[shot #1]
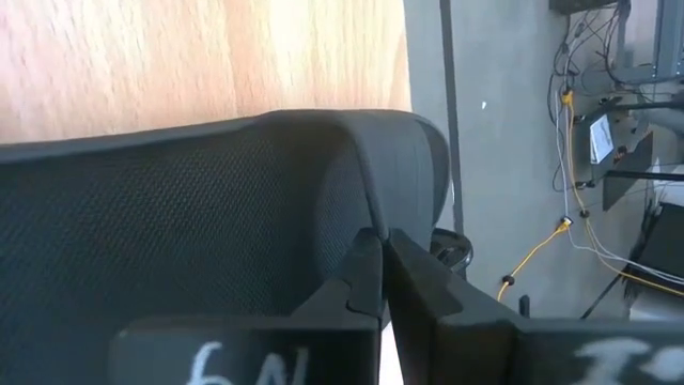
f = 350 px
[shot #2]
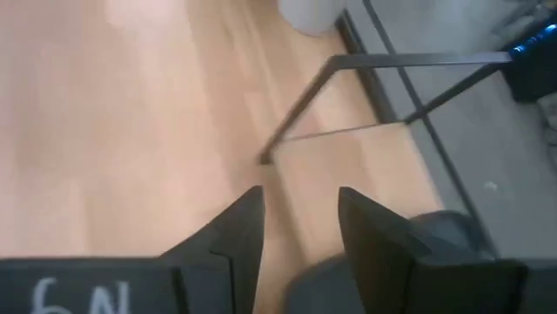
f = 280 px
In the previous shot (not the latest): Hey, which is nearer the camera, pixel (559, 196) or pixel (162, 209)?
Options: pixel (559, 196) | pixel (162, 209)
pixel (162, 209)
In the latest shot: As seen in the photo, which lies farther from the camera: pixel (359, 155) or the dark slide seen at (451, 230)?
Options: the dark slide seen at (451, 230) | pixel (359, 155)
pixel (359, 155)
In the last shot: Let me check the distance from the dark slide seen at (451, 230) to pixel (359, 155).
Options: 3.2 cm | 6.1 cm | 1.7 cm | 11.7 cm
11.7 cm
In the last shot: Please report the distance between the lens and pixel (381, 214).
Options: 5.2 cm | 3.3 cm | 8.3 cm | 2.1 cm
8.3 cm
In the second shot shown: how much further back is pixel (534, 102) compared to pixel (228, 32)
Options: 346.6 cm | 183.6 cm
183.6 cm
